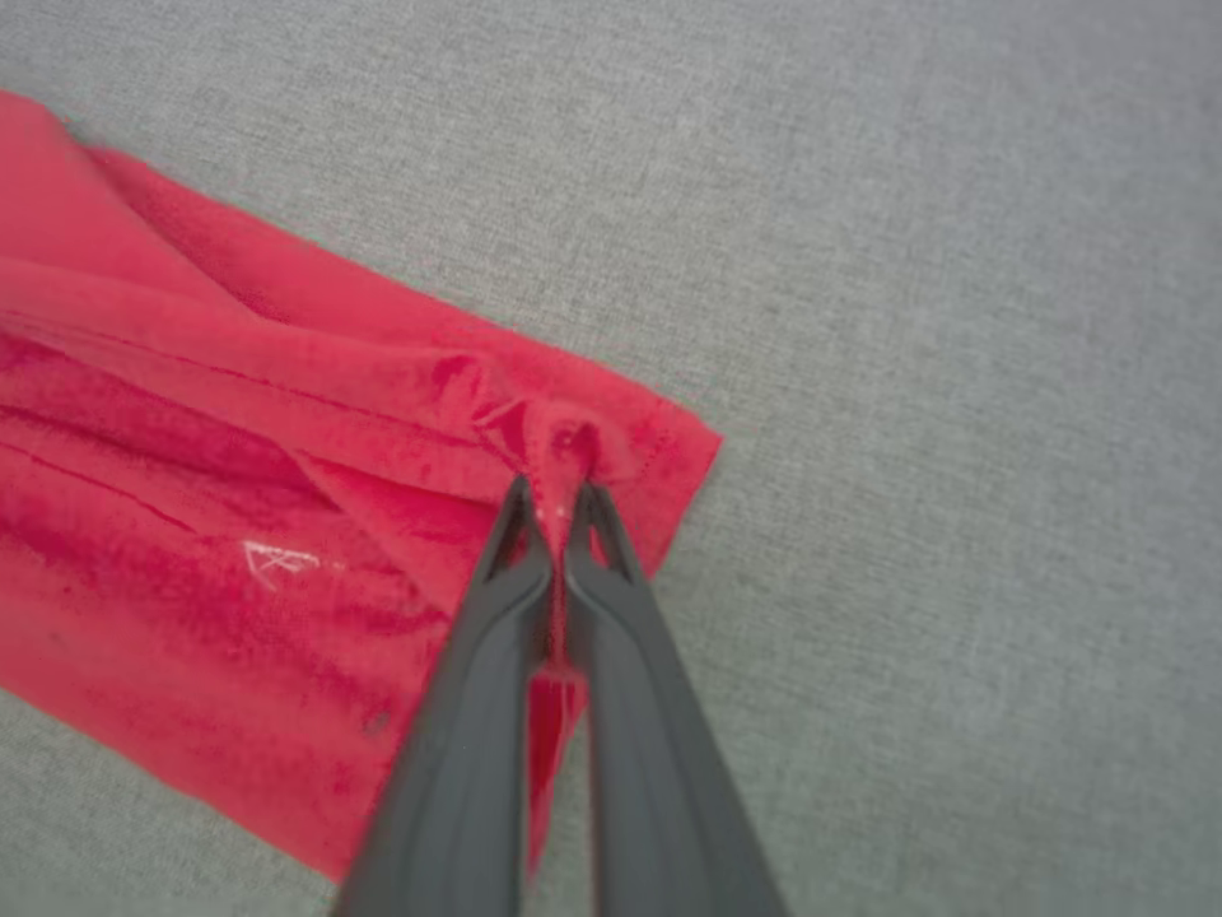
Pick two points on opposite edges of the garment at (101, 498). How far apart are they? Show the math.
True span ≈ 14.0 cm
Opposite edges: (12, 690), (236, 210)
Span in the image = √((236 − 12)² + (690 − 210)²) = 530 px
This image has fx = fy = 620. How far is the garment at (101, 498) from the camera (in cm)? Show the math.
Depth = focal length × true span / span in the image = 620 × 14.0 / 530 = 16.4 cm
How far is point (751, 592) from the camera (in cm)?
14.8
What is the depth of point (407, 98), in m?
0.187
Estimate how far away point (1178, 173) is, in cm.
17.8
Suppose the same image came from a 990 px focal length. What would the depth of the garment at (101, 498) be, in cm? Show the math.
Depth = focal length × true span / span in the image = 990 × 14.0 / 530 = 26.2 cm
